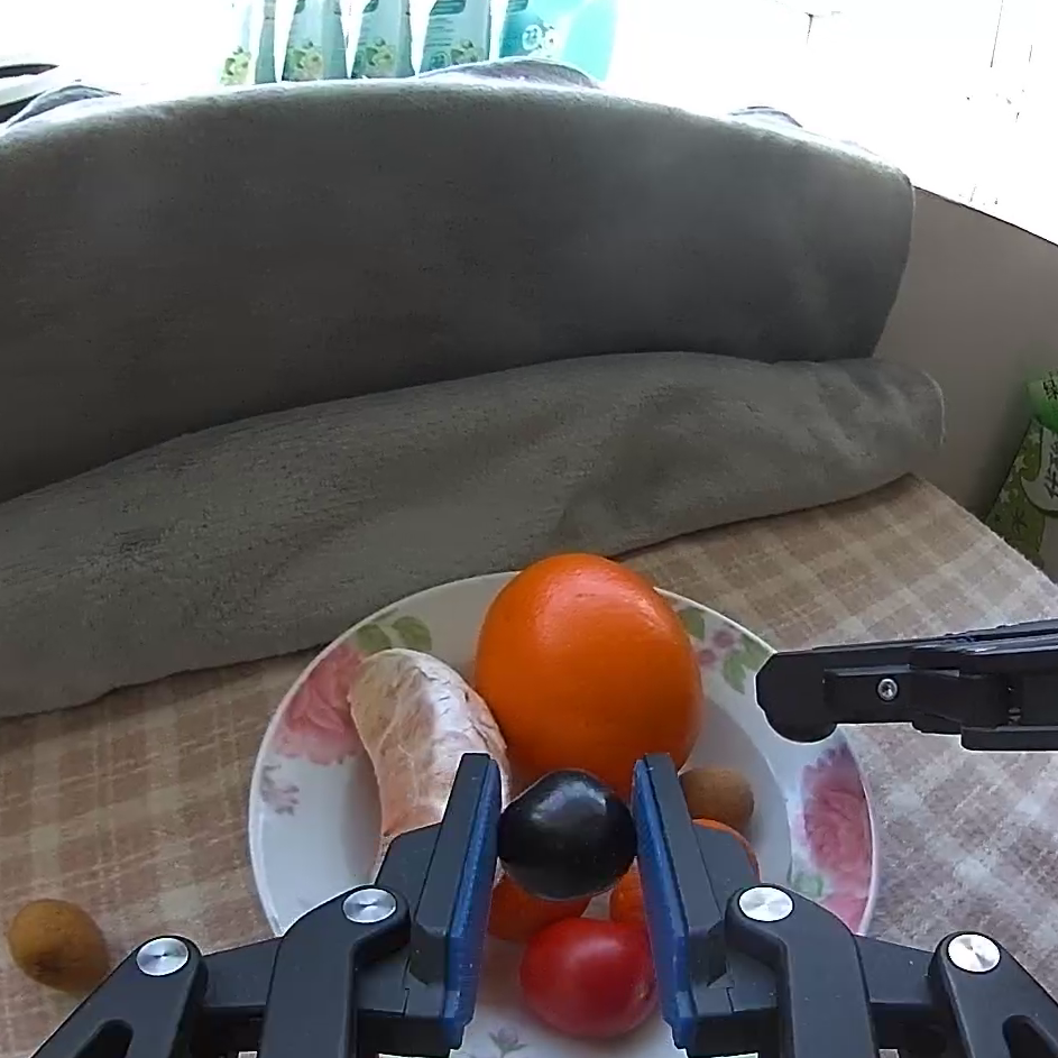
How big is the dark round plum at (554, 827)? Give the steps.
Physical size ≈ 2.2 cm
Edge pixels: (521, 794), (612, 885)
Apparent size = √((612 − 521)² + (885 − 794)²) = 129 px
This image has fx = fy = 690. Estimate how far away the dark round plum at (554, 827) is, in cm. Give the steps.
Depth = focal length × physical size / apparent size = 690 × 2.2 / 129 = 11.8 cm
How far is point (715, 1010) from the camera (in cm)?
6.7
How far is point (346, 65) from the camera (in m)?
0.455
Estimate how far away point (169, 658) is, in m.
0.218
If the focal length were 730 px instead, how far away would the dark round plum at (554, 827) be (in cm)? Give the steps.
Depth = focal length × physical size / apparent size = 730 × 2.2 / 129 = 12.4 cm
